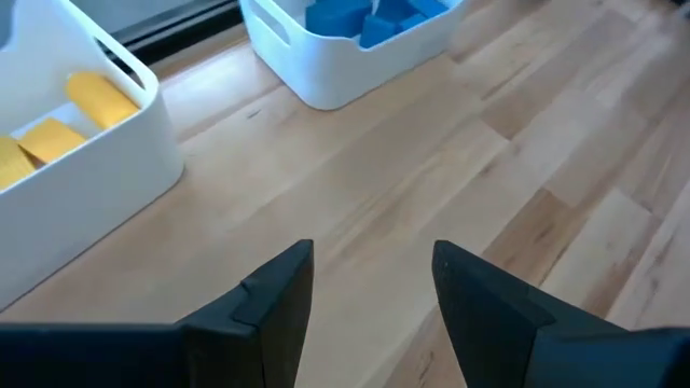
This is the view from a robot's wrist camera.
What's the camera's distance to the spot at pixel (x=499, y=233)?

about 26.7 cm

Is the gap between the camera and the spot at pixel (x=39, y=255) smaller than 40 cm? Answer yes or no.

yes

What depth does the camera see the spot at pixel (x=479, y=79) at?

about 35.1 cm

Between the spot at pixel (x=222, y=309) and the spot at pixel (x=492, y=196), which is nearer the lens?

the spot at pixel (x=222, y=309)

